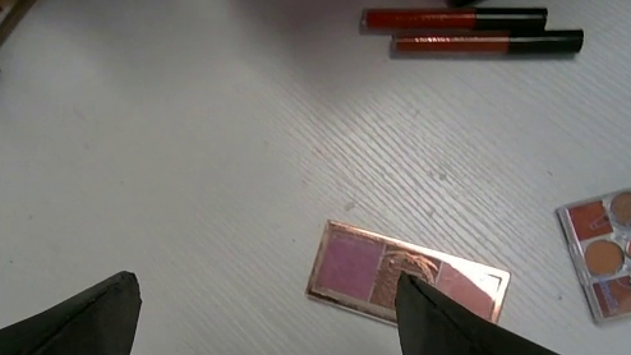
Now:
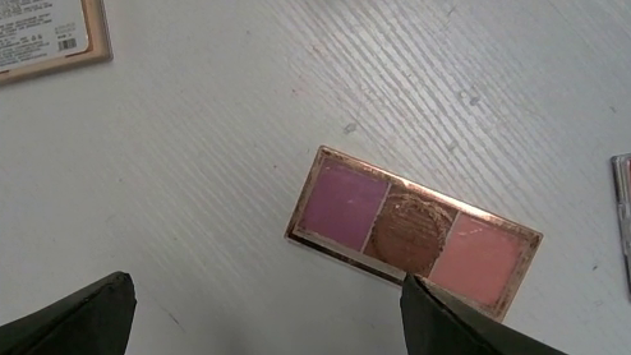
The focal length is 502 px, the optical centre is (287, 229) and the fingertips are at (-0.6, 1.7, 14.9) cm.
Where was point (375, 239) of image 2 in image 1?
[378, 289]
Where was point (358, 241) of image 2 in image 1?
[364, 293]
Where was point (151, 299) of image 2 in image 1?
out of view
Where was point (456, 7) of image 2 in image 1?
[419, 110]
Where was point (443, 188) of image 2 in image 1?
[428, 244]
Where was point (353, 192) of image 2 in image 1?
[356, 253]
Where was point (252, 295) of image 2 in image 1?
[282, 347]
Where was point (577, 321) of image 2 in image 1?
[554, 344]
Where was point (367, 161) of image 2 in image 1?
[365, 229]
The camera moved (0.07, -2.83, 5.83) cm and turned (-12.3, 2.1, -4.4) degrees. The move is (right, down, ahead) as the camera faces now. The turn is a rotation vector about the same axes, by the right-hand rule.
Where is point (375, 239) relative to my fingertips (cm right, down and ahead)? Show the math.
Same point in image 1: (378, 289)
Lens distortion: small
With the camera's turn undone = (378, 289) rotated by (12.3, -2.1, 4.4) degrees = (358, 187)
Disparity in y = 187 - 239 = -52 px
Pixels from centre = 187 - 229 = -42 px
Depth = (focal length * move down - pixels from centre * move ahead) / disparity = (502 * (-2.83) - (-42) * 5.83) / (-52) = (-1420.66 - (-244.86)) / (-52) = -1175.8 / (-52) = 22.6 cm
Right of the camera = (x - centre x) * depth / focal length = (375 - 287) * 22.6 / 502 = 4.0 cm
Down from the camera = (y - centre y) * depth / focal length = (239 - 229) * 22.6 / 502 = 0.5 cm
Offset = (right, down, depth) - fingertips = (4.0, 0.5, 22.6) - (-0.6, 1.7, 14.9) = (4.6, -1.2, 7.7) cm
Between the fingers? no
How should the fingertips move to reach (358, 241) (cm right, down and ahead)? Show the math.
Same point in image 1: (364, 293)
Lens distortion: small
With the camera's turn undone = (364, 293) rotated by (12.3, -2.1, 4.4) degrees = (344, 190)
Disparity in y = 190 - 241 = -51 px
Pixels from centre = 190 - 229 = -39 px
Depth = (focal length * move down - pixels from centre * move ahead) / disparity = (502 * (-2.83) - (-39) * 5.83) / (-51) = (-1420.66 - (-227.37)) / (-51) = -1193.29 / (-51) = 23.4 cm
Right of the camera = (x - centre x) * depth / focal length = (358 - 287) * 23.4 / 502 = 3.3 cm
Down from the camera = (y - centre y) * depth / focal length = (241 - 229) * 23.4 / 502 = 0.6 cm
Offset = (right, down, depth) - fingertips = (3.3, 0.6, 23.4) - (-0.6, 1.7, 14.9) = (3.9, -1.1, 8.5) cm
Between the fingers? no
